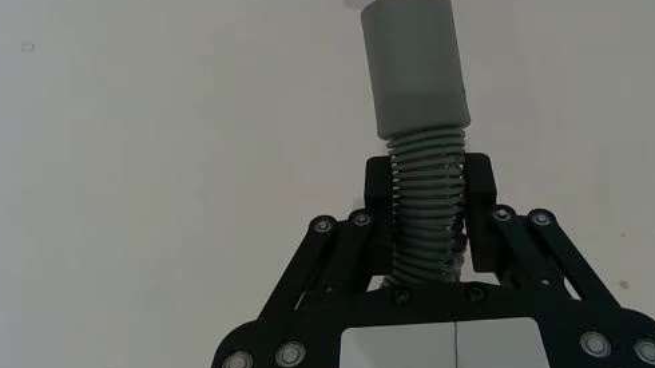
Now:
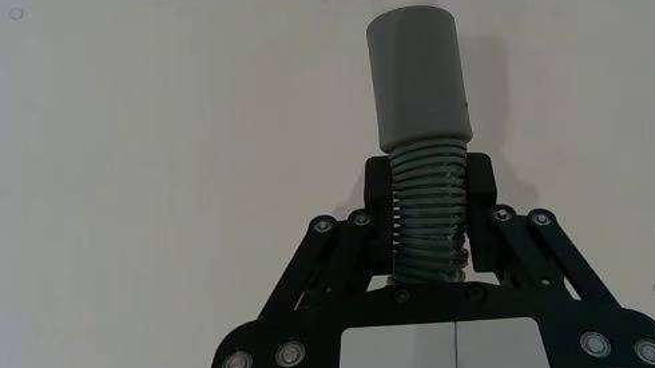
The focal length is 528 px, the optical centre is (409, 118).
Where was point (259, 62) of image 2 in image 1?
[251, 86]
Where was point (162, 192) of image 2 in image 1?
[163, 199]
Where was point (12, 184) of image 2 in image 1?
[20, 194]
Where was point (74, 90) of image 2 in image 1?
[80, 112]
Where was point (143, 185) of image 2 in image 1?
[145, 193]
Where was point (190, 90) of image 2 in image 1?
[188, 110]
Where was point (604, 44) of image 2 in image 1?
[553, 73]
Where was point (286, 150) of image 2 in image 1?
[277, 161]
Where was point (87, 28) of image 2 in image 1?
[93, 59]
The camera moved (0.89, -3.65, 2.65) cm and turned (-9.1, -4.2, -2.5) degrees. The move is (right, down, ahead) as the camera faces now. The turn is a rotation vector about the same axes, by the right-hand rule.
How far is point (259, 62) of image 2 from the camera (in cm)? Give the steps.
Same point in image 1: (251, 86)
Lens distortion: small
With the camera's turn undone = (251, 86) rotated by (9.1, 4.2, 2.5) degrees = (293, -4)
Shift in y = -4 - 62 = -66 px
Pixels from centre = -4 - 118 = -122 px
Depth = (focal length · move down - pixels from centre · move ahead) / shift = (528 · (-3.65) - (-122) · 2.65) / (-66) = (-1927.2 - (-323.3)) / (-66) = -1603.9 / (-66) = 24.3 cm
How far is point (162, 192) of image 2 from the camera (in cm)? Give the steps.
Same point in image 1: (163, 199)
Lens distortion: small
With the camera's turn undone = (163, 199) rotated by (9.1, 4.2, 2.5) degrees = (209, 104)
Shift in y = 104 - 192 = -88 px
Pixels from centre = 104 - 118 = -14 px
Depth = (focal length · move down - pixels from centre · move ahead) / shift = (528 · (-3.65) - (-14) · 2.65) / (-88) = (-1927.2 - (-37.1)) / (-88) = -1890.1 / (-88) = 21.5 cm
